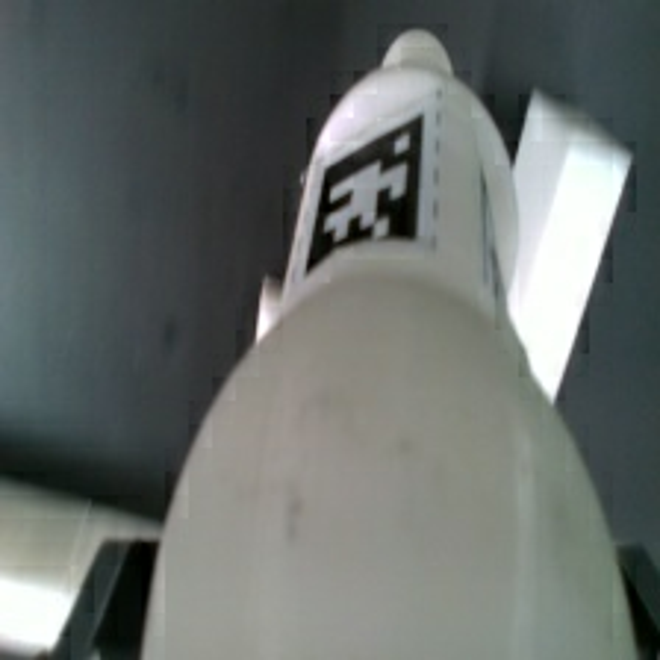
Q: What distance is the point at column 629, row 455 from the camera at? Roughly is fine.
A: 0.20 meters.
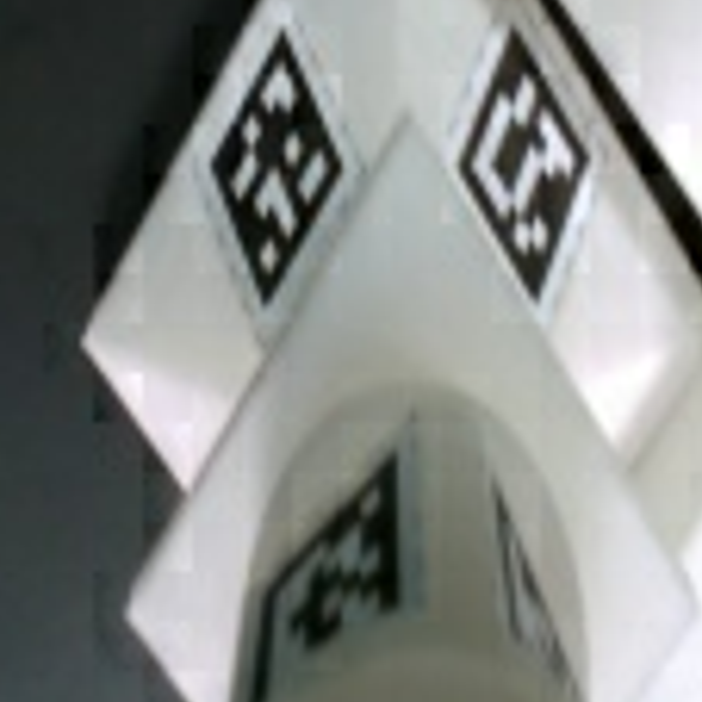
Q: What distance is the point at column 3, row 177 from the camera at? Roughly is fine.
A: 0.19 meters.
